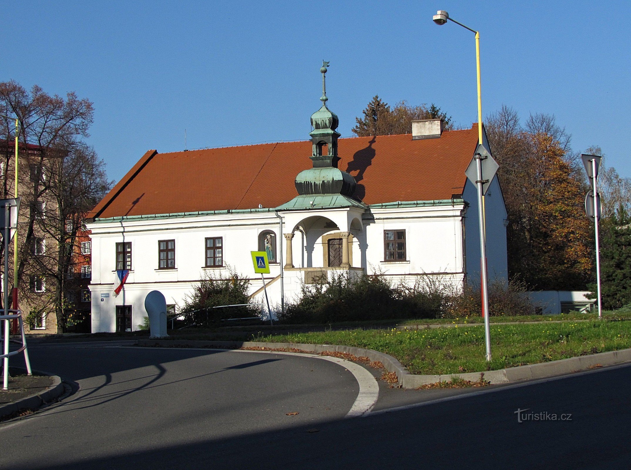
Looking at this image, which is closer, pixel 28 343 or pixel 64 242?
pixel 28 343

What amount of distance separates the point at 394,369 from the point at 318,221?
23.9 m

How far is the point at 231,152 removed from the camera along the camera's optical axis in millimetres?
42688

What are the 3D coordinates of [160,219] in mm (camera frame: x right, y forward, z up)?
(-8212, 38281, 819)

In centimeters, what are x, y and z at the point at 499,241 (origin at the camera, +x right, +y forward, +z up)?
(1034, 4050, -37)

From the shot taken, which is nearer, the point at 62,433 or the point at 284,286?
the point at 62,433

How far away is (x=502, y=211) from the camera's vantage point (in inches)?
1649

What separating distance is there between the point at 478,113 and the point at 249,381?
2029 centimetres

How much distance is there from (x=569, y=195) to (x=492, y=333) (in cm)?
3193

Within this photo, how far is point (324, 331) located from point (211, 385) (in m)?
10.6

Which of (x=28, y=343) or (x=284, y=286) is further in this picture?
(x=284, y=286)

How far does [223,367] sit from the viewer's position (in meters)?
15.4

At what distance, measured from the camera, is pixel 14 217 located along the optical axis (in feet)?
46.0

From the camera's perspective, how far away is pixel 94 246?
39969mm

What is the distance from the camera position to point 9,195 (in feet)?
146

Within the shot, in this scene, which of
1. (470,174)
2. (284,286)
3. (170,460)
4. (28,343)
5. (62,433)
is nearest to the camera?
(170,460)

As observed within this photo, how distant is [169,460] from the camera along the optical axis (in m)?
7.16

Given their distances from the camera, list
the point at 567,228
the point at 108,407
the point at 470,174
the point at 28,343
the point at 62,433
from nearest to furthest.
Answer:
the point at 62,433 < the point at 108,407 < the point at 470,174 < the point at 28,343 < the point at 567,228

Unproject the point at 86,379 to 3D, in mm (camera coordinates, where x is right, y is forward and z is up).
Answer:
(-4529, 14242, -2858)

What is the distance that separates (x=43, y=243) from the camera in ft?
158

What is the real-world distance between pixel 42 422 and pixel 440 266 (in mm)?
26027

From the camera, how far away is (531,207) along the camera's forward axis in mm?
47500

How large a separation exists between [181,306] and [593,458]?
3256cm
